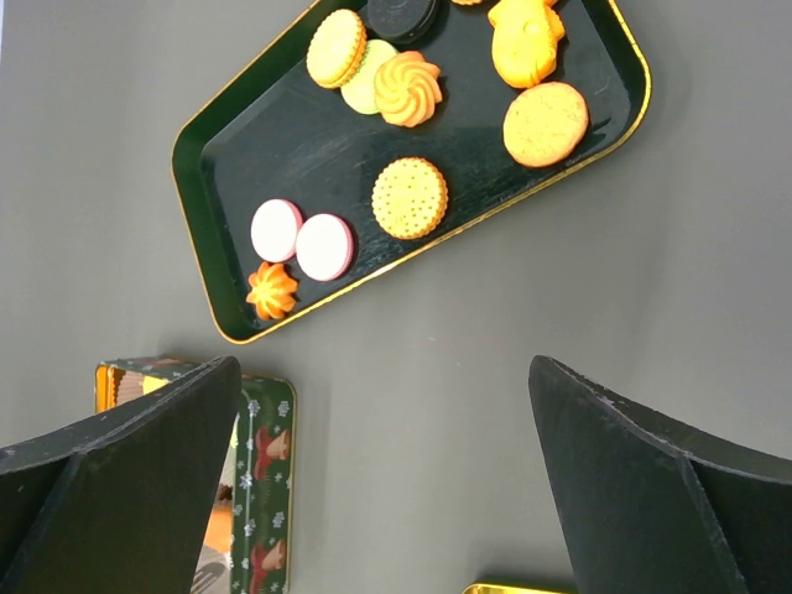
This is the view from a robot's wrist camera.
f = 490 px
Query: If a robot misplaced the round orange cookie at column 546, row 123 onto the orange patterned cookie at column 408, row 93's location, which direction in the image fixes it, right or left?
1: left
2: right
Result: 2
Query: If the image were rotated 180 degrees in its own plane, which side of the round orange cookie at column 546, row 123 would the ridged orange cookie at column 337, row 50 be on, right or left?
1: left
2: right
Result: 2
